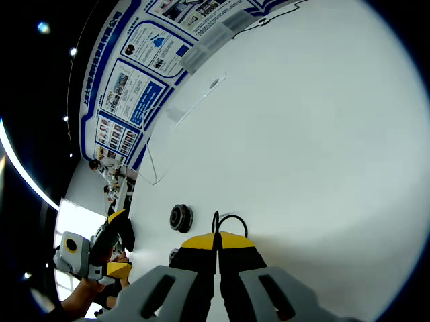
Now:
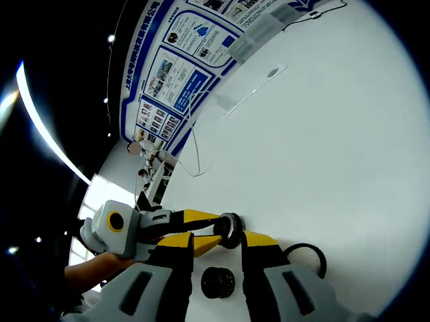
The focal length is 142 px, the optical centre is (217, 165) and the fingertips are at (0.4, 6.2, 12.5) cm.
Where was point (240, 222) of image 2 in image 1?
[188, 211]
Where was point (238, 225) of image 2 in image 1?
[185, 213]
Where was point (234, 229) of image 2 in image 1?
[183, 216]
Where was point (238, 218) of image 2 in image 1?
[187, 208]
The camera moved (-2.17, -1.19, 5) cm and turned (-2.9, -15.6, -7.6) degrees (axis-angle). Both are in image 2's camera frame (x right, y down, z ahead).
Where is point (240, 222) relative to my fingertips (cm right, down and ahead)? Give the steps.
Match in image 1: (188, 211)
Lens distortion: too large to triangulate
Estimated depth ≈ 15.3 cm
Right of the camera ≈ 2.6 cm
Down from the camera ≈ 6.5 cm
Offset = (right, down, depth) − fingertips = (2.6, 6.5, 15.3) − (0.4, 6.2, 12.5) = (2.2, 0.3, 2.8) cm
Between the fingers? no
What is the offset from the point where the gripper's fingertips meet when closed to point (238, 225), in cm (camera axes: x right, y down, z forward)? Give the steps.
Match in image 1: (185, 213)
Lens distortion: small
With the camera's turn undone = (185, 213) rotated by (2.9, 15.6, 7.6) degrees = (219, 202)
Disparity in y = 202 − 225 = -23 px
Pixels from centre = 202 − 165 = 37 px
Depth = (focal length × move down − pixels from centre × move ahead) / disparity = (142 × (-1.19) − 37 × 5) / (-23) = (-168.98 − 185) / (-23) = -353.98 / (-23) = 15.4 cm
Right of the camera ≈ 2.4 cm
Down from the camera ≈ 6.9 cm
Offset = (right, down, depth) − fingertips = (2.4, 6.9, 15.4) − (0.4, 6.2, 12.5) = (2.0, 0.7, 2.9) cm
Between the fingers? no
